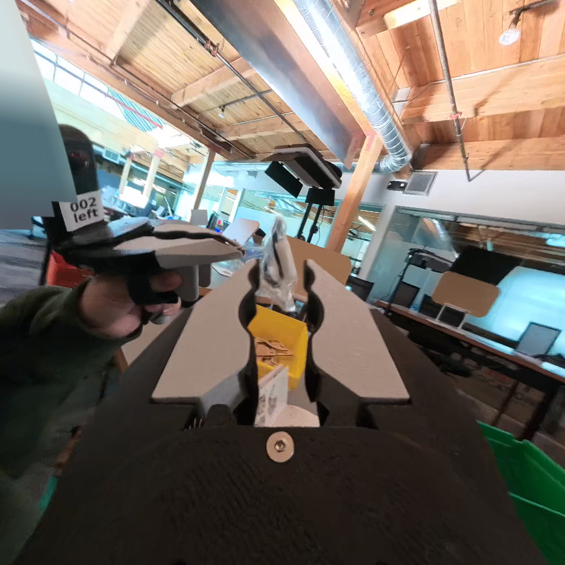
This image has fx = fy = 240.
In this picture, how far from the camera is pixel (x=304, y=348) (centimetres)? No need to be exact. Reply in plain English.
In this image, the depth of pixel (x=304, y=348) is roughly 60 centimetres.
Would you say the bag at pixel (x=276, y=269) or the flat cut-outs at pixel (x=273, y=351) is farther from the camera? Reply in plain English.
When the bag at pixel (x=276, y=269) and the flat cut-outs at pixel (x=273, y=351) are compared by camera distance, the farther is the flat cut-outs.
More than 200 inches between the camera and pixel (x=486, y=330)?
no
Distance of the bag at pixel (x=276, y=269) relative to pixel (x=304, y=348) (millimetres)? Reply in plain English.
A straight line from pixel (x=304, y=348) to the bag at pixel (x=276, y=269) would be 476 millimetres long.
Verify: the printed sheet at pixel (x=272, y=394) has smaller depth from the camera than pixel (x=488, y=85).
yes
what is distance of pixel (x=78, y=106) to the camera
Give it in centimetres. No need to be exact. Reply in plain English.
The distance from the camera to pixel (x=78, y=106) is 472 centimetres.
